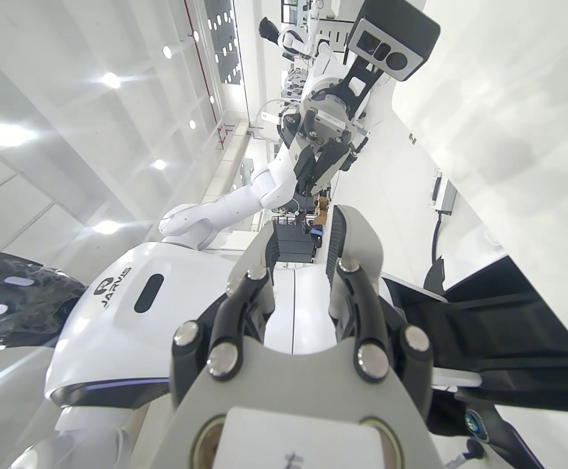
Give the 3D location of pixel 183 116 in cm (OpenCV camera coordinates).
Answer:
(-325.1, -284.8, 547.9)

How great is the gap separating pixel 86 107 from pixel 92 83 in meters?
0.444

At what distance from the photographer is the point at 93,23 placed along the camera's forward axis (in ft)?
11.288

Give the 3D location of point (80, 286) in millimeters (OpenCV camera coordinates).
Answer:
(-495, 151, 443)

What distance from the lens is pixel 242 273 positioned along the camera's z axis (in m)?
0.090

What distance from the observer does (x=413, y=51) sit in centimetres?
16.3

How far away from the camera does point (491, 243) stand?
0.581 meters

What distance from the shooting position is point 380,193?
2.169 metres

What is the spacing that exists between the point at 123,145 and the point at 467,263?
5.831 meters

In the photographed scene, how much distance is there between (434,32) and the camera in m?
0.160

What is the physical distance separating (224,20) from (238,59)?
88.2cm

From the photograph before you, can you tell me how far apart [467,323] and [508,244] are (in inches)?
17.63

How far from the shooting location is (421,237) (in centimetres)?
145.3

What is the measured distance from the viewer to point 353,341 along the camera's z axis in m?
0.064

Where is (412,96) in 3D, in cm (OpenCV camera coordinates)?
(25.9, -28.4, 45.8)

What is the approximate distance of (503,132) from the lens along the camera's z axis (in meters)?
0.258

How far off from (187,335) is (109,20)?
6.268 meters

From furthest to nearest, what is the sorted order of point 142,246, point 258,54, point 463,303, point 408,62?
point 258,54 → point 463,303 → point 142,246 → point 408,62

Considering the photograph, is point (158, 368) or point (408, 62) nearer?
point (408, 62)

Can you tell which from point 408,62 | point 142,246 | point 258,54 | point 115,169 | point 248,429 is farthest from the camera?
point 258,54

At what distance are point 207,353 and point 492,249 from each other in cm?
77.3

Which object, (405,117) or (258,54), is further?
(258,54)

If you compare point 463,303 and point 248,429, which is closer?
point 248,429
